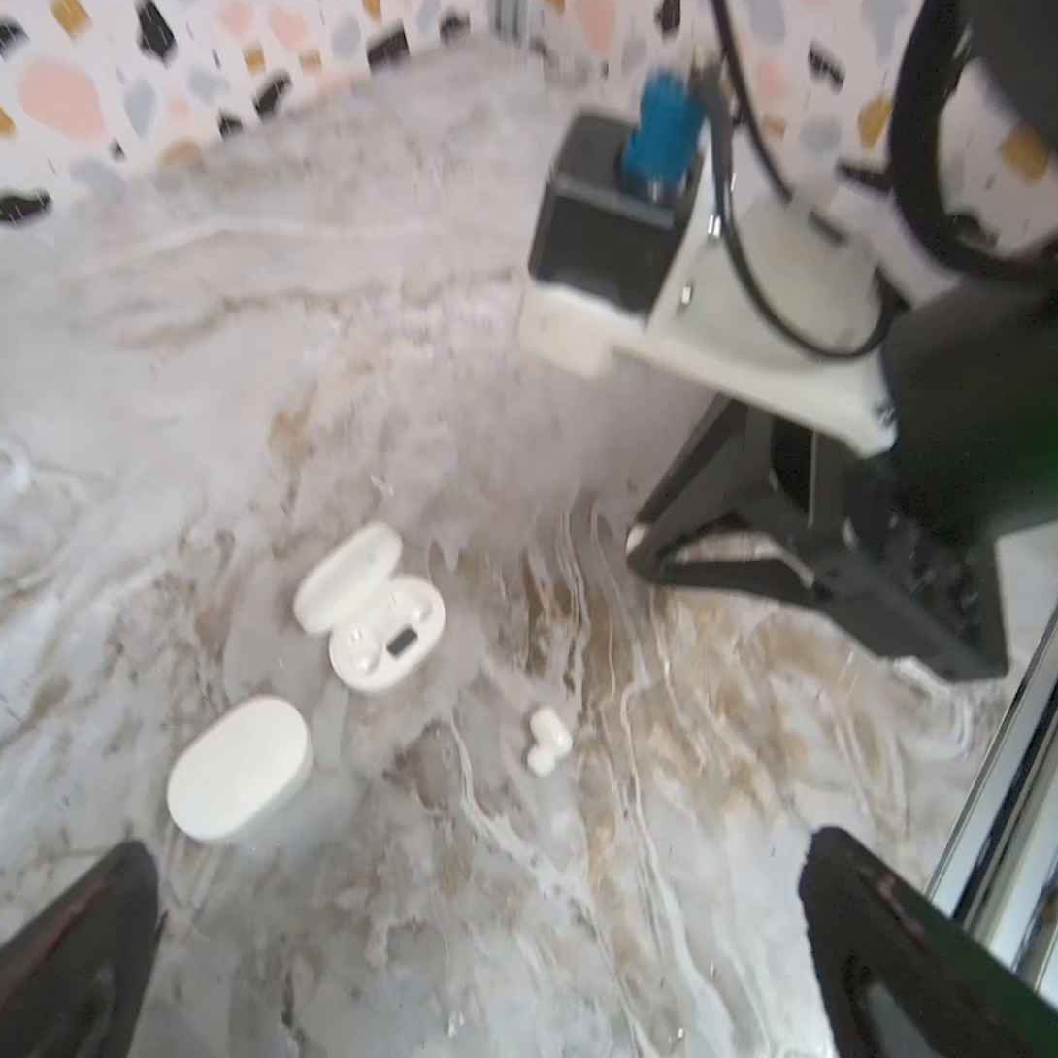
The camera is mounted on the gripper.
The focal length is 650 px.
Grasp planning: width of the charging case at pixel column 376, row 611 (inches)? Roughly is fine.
2 inches
